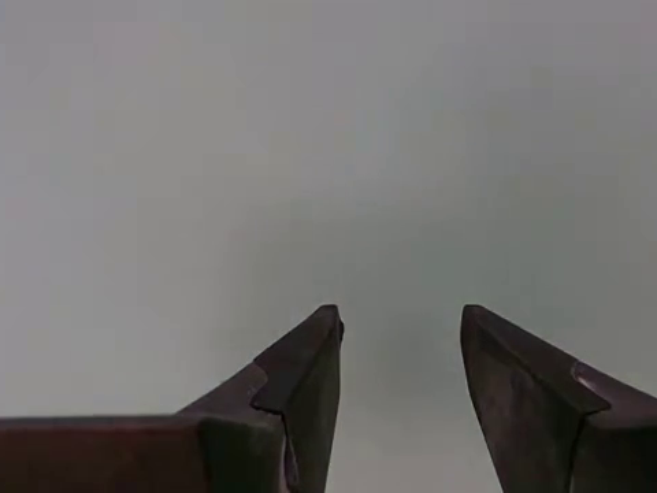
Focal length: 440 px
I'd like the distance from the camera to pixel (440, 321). The camera is 11.3 centimetres from pixel (440, 321).
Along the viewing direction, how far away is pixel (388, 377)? 11.5 centimetres, roughly.
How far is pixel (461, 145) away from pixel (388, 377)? Best guess: 6.3 centimetres.
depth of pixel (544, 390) Pixel (544, 390) sits about 6.4 centimetres away.
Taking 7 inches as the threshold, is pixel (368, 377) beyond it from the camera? No
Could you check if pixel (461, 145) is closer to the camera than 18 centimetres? Yes
